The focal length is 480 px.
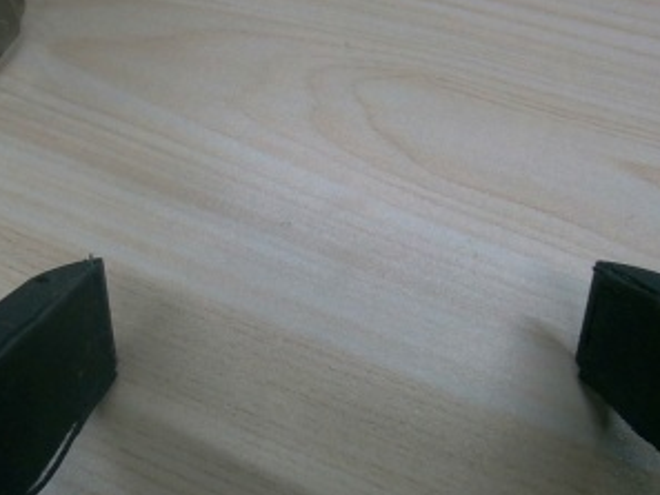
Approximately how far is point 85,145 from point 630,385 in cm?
12.5

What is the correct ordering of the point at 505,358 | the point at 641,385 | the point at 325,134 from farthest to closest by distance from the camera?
the point at 325,134 → the point at 505,358 → the point at 641,385

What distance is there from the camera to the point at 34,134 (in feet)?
0.39

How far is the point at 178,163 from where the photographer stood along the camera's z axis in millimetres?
116

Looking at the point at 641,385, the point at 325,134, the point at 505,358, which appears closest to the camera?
the point at 641,385

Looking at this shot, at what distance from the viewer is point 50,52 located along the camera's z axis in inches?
5.19

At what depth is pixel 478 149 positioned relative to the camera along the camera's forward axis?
0.12 meters

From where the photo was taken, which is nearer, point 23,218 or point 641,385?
point 641,385

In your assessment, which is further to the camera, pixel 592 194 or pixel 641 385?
pixel 592 194

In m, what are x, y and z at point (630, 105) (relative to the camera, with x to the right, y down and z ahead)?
(0.079, -0.038, 0.131)

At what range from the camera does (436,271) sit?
0.350ft

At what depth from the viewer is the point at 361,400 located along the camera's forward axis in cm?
9.3

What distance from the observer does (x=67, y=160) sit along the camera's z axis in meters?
0.12

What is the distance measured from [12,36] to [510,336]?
0.15 meters

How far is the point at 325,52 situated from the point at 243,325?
82 millimetres

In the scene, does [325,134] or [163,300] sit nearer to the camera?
[163,300]

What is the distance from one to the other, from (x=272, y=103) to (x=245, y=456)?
0.09 meters

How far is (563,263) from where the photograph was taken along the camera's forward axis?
4.30 inches

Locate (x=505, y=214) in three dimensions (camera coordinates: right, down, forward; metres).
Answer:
(0.040, -0.008, 0.114)

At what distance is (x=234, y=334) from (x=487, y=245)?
5.9 centimetres

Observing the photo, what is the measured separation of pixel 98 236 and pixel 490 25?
0.404ft

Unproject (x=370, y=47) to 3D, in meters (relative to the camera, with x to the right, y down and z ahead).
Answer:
(0.011, -0.057, 0.137)

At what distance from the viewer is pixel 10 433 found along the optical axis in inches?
2.22
